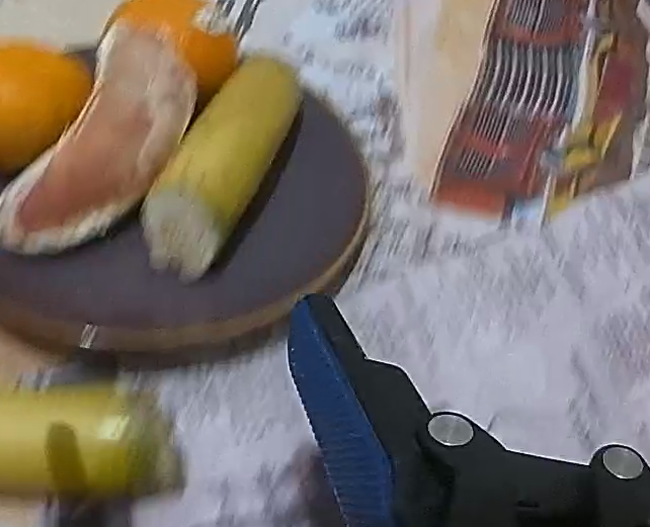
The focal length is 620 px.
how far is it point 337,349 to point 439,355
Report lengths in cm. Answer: 12.8
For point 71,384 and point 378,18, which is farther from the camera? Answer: point 378,18
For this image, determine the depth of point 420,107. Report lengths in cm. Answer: 30.5
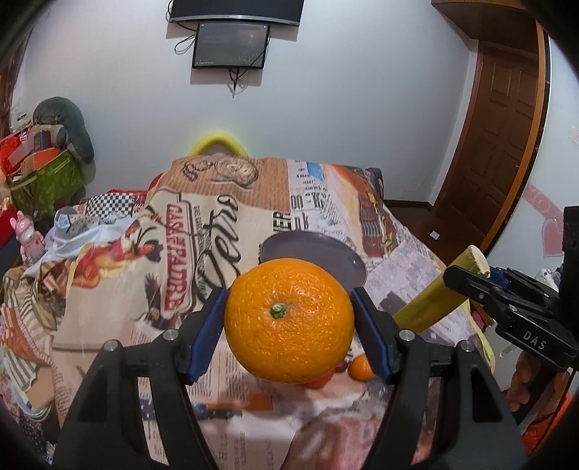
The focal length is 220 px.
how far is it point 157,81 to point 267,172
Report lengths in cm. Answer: 99.4
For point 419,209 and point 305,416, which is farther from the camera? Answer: point 419,209
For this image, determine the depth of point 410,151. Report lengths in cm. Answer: 163.3
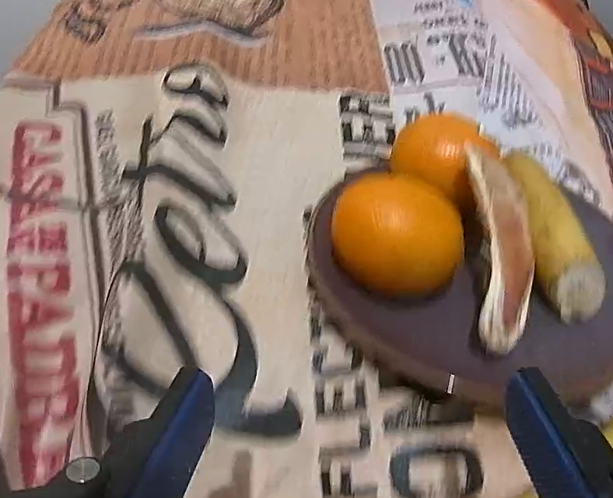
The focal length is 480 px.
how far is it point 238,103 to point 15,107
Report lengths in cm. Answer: 17.4
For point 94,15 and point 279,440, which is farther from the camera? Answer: point 94,15
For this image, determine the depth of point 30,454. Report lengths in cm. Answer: 18.0
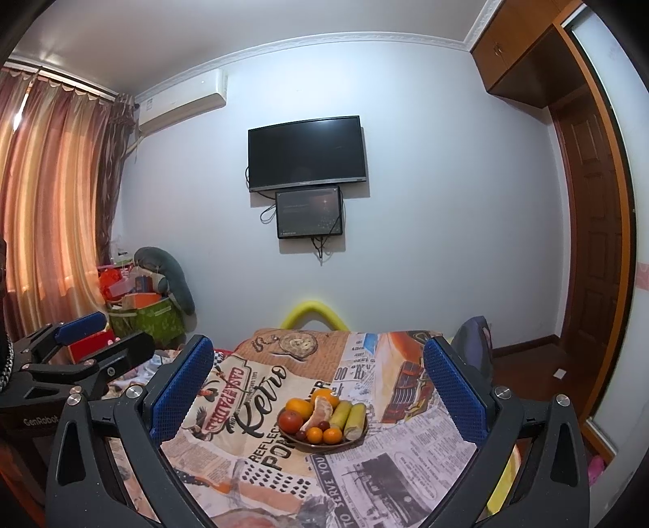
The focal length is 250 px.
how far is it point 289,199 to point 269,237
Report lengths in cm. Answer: 28.9
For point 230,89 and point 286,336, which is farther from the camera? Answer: point 230,89
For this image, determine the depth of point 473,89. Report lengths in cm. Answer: 122.9
